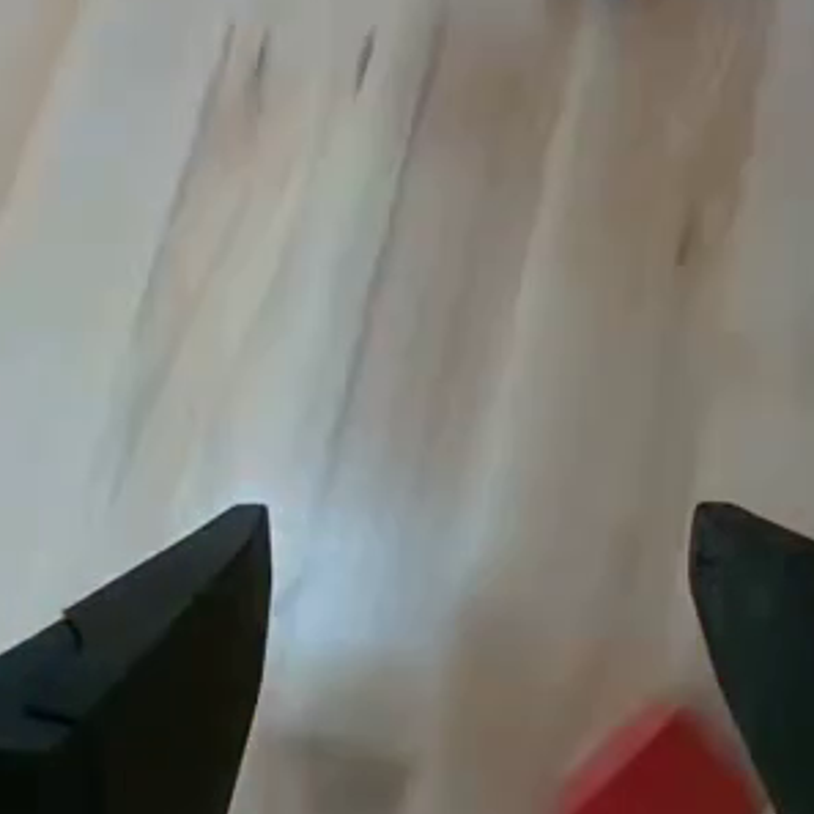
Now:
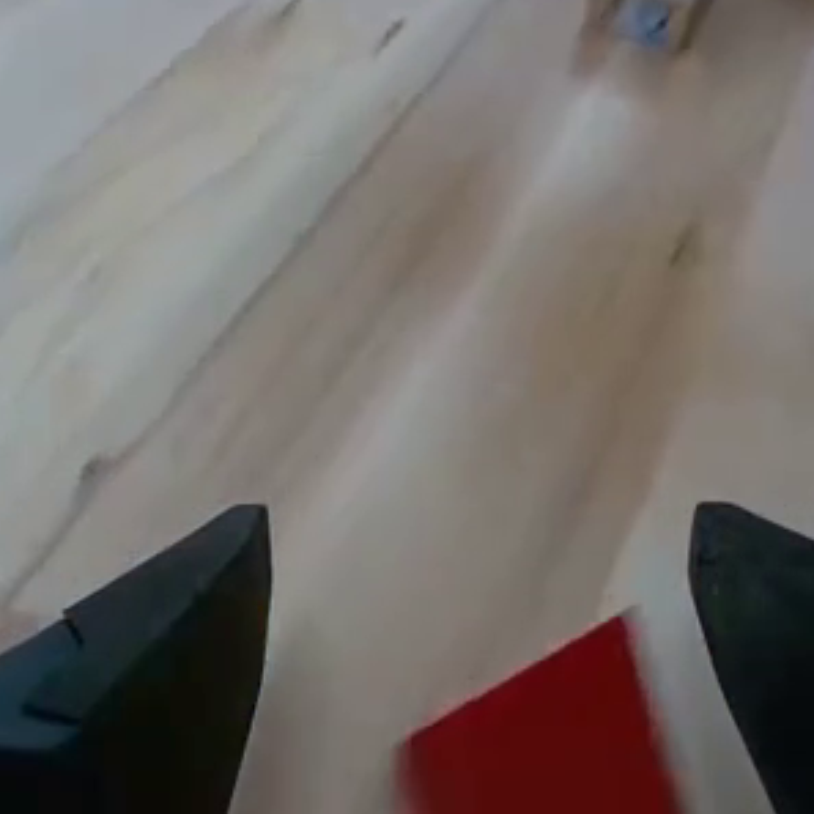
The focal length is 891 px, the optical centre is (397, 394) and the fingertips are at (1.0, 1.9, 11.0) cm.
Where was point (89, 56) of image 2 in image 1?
[111, 184]
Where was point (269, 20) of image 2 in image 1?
[248, 82]
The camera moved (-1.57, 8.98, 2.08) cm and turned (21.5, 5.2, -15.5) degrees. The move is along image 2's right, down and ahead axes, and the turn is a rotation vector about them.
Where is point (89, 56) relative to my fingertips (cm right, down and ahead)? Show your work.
In image 1: (111, 184)
Lens distortion: small
Corrected for the turn = (111, 184) rotated by (-21.5, -5.2, 15.5) degrees = (52, 438)
Shift in y = 438 - 56 = 382 px
Pixels from centre = 438 - 394 = 44 px
Depth = (focal length * move down - pixels from centre * move ahead) / shift = (891 * 8.98 - 44 * 2.08) / 382 = (8001.18 - 91.52) / 382 = 7909.66 / 382 = 20.7 cm
Right of the camera = (x - centre x) * depth / focal length = (89 - 397) * 20.7 / 891 = -7.2 cm
Down from the camera = (y - centre y) * depth / focal length = (56 - 394) * 20.7 / 891 = -7.9 cm
From the fingertips = (right, down, depth) - fingertips = (-7.2, -7.9, 20.7) - (1.0, 1.9, 11.0) = (-8.2, -9.8, 9.7) cm
Would closing now pinch that exact spot? no
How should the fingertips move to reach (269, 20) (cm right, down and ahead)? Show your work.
In image 1: (248, 82)
Lens distortion: small
Corrected for the turn = (248, 82) rotated by (-21.5, -5.2, 15.5) degrees = (217, 385)
Shift in y = 385 - 20 = 365 px
Pixels from centre = 385 - 394 = -9 px
Depth = (focal length * move down - pixels from centre * move ahead) / shift = (891 * 8.98 - (-9) * 2.08) / 365 = (8001.18 - (-18.72)) / 365 = 8019.9 / 365 = 22.0 cm
Right of the camera = (x - centre x) * depth / focal length = (269 - 397) * 22.0 / 891 = -3.2 cm
Down from the camera = (y - centre y) * depth / focal length = (20 - 394) * 22.0 / 891 = -9.2 cm
From the fingertips = (right, down, depth) - fingertips = (-3.2, -9.2, 22.0) - (1.0, 1.9, 11.0) = (-4.2, -11.1, 11.0) cm
Would closing now pinch that exact spot? no
